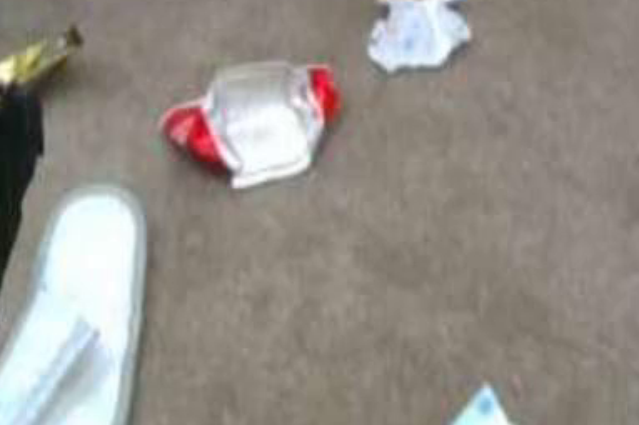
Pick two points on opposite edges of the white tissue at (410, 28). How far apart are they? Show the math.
True size ≈ 9.8 cm
Edges: (370, 33), (466, 22)
Size in pixels = √((466 − 370)² + (33 − 22)²) = 97 px
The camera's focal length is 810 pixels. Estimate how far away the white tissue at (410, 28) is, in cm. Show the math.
Distance from the camera = focal length × true size / size in pixels = 810 × 9.8 / 97 = 81.8 cm
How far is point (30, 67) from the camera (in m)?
0.783
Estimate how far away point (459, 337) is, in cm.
57.2
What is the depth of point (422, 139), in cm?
72.1
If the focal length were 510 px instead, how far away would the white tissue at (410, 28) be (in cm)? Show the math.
Distance from the camera = focal length × true size / size in pixels = 510 × 9.8 / 97 = 51.5 cm
